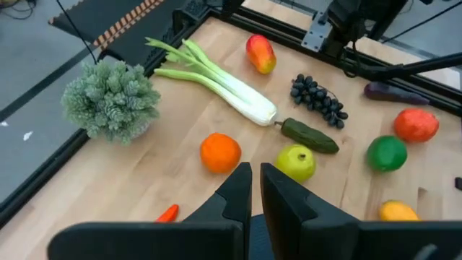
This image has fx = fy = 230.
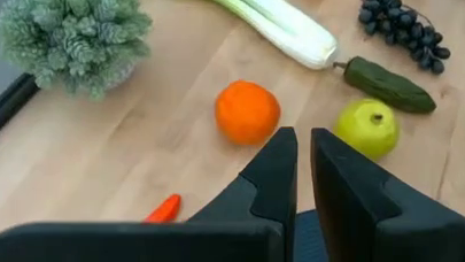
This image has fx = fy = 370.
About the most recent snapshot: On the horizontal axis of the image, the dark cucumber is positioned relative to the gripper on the right.
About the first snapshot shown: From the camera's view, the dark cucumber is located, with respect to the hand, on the right.
